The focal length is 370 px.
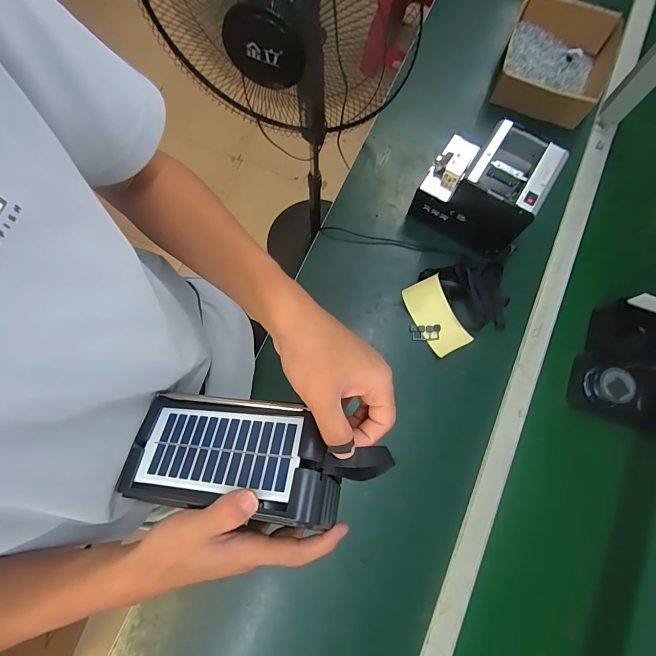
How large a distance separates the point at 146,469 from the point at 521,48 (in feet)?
3.134

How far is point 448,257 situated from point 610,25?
52.7cm

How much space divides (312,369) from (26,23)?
0.802 feet

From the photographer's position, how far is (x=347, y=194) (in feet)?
2.258

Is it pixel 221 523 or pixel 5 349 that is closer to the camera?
pixel 5 349

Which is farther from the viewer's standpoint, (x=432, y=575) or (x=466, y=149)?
(x=466, y=149)

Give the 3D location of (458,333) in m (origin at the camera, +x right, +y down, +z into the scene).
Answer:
(0.217, 0.009, 0.614)

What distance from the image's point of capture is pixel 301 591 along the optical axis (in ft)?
1.769

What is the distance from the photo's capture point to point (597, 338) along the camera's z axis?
23.64 inches

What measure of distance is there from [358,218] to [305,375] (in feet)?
1.558

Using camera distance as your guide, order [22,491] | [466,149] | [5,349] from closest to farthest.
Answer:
[5,349] → [22,491] → [466,149]

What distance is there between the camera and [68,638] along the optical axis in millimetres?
1003

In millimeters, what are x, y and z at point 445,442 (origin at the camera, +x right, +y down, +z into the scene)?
(186, 181, 585)

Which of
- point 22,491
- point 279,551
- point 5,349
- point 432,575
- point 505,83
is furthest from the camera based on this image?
point 505,83

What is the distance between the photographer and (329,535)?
0.305 meters

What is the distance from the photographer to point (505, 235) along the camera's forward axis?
57.9cm

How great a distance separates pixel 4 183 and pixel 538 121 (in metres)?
0.833

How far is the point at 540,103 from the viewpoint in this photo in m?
0.663

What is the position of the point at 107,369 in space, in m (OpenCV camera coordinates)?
(-0.149, 0.028, 0.249)

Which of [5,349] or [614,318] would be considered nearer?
[5,349]

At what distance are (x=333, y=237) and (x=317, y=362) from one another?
44.6 cm

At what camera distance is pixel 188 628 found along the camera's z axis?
1.713 ft

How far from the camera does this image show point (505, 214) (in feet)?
1.768
